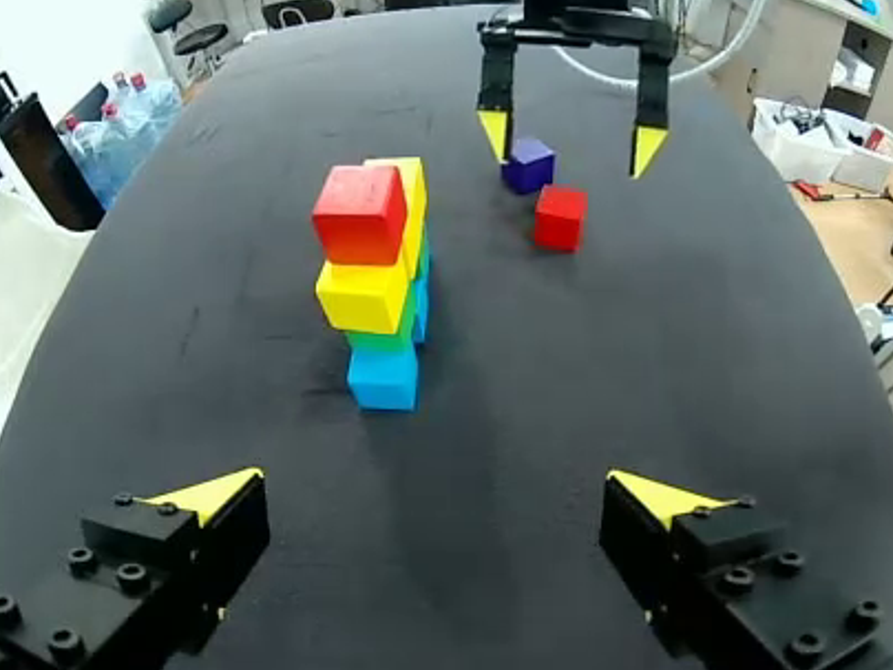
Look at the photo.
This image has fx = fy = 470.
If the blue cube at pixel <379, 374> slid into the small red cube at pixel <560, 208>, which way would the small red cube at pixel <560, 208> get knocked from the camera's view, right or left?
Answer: right
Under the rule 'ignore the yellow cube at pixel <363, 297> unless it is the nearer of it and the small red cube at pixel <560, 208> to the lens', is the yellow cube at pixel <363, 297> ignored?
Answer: no
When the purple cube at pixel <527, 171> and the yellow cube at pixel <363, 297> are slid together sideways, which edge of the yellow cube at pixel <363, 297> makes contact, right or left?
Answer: right
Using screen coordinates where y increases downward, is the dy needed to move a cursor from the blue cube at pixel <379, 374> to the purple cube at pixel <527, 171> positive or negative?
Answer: negative
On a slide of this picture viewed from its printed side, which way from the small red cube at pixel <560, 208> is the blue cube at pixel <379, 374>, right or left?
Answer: left
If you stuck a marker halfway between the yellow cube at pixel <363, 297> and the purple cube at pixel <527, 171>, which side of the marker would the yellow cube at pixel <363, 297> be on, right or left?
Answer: left
